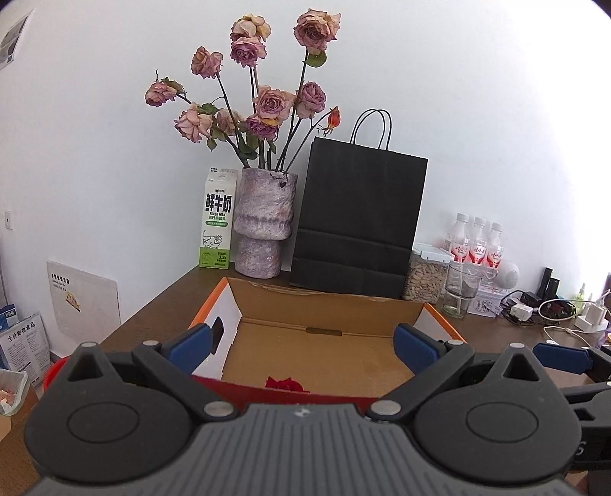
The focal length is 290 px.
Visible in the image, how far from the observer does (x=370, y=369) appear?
14.31 inches

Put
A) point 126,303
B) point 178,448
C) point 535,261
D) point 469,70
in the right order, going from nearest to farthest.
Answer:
point 178,448, point 469,70, point 535,261, point 126,303

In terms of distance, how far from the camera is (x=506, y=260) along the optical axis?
0.692 m

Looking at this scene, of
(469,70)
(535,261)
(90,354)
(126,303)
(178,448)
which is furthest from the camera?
(126,303)

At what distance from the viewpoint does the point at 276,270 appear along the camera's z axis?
25.94 inches

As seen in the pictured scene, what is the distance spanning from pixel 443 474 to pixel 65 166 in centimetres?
115.9

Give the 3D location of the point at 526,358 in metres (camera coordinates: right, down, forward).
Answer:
(0.076, 0.035, 0.070)

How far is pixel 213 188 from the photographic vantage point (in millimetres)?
607

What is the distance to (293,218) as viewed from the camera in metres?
0.661

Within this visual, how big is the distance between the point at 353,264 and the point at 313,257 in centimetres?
8.8

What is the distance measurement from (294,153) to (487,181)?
0.529 meters

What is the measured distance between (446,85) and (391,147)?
255 millimetres

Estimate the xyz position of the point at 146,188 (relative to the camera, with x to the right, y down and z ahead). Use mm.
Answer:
(-452, -194, 718)

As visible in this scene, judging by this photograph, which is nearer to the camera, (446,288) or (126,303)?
(446,288)

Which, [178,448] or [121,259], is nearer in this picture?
[178,448]

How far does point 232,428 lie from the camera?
2.01 inches

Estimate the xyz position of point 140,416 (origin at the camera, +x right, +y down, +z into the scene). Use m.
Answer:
(-0.037, 0.036, 0.049)

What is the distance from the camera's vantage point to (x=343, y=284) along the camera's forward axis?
0.625 meters

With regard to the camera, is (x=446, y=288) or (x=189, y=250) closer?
(x=446, y=288)

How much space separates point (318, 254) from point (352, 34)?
23.13 inches

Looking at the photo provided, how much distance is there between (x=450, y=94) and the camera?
1.962ft

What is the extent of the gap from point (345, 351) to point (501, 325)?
0.435m

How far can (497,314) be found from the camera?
1.919 feet
